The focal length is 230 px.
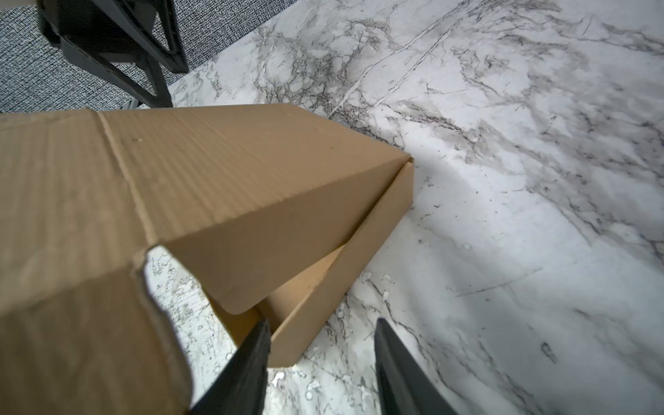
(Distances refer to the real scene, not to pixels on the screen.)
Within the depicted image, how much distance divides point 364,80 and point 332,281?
253 mm

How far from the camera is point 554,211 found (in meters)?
0.16

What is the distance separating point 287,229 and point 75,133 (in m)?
0.11

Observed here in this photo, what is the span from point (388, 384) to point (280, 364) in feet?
0.33

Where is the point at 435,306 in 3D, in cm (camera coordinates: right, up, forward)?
(7.6, -6.7, 15.8)

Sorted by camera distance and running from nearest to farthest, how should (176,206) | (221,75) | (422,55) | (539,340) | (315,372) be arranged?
(176,206), (539,340), (315,372), (422,55), (221,75)

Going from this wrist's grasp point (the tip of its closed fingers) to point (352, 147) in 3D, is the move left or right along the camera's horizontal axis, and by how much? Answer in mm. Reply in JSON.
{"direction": "right", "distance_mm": 19}

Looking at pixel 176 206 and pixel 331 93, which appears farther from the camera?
pixel 331 93

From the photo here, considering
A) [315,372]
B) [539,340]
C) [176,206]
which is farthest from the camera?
[315,372]

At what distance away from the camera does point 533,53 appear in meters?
0.23

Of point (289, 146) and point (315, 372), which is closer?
point (289, 146)

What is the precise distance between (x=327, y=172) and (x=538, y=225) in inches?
6.10

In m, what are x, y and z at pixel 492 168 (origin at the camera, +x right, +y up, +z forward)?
(0.139, 0.025, 0.190)

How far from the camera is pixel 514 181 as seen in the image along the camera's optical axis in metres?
0.18

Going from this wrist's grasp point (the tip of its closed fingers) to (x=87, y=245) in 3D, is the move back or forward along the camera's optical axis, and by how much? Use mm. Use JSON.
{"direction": "back", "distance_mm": 33}

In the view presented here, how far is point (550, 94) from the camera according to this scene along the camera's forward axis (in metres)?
0.20

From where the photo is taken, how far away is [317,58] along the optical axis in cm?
37.5

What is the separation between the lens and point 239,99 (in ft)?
1.31

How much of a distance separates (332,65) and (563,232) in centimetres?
32.2

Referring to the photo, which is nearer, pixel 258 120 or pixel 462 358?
pixel 462 358

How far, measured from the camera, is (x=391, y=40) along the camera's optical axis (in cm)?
32.7

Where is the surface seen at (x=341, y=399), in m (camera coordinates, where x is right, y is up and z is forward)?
(0.011, -0.121, 0.152)

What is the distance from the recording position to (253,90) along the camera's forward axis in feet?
1.31

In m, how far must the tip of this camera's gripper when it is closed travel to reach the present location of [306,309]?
0.05

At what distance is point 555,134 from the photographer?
0.19m

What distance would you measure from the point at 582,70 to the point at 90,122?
0.37 metres

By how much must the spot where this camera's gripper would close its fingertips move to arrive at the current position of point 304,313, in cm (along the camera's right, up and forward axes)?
(-1.3, -1.5, 5.0)
